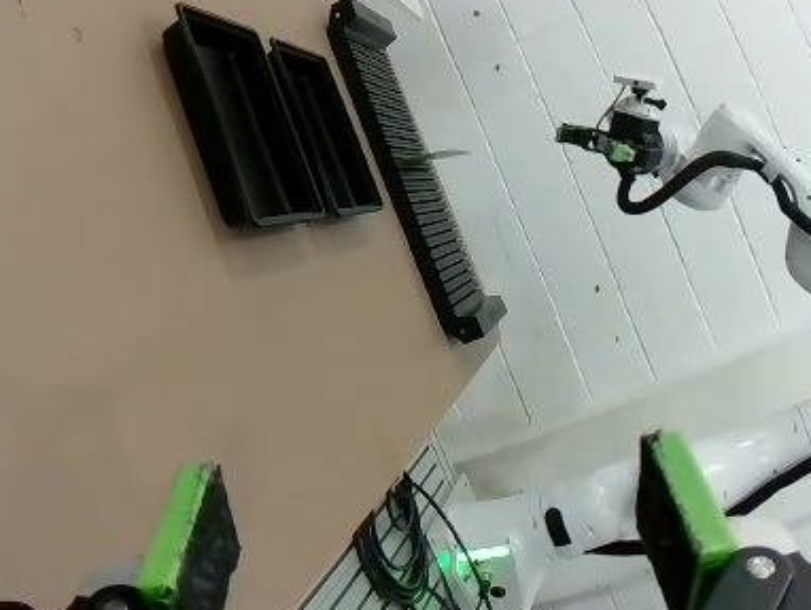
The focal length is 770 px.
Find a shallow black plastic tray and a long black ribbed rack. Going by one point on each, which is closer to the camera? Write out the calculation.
Shallow black plastic tray: at (304, 77), depth ≈ 80.5 cm
Long black ribbed rack: at (361, 35), depth ≈ 103.3 cm
Compare the depths: 80.5 < 103.3
Closer: shallow black plastic tray
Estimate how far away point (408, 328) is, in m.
0.86
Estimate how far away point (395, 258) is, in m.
0.91
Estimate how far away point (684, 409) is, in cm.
204.7
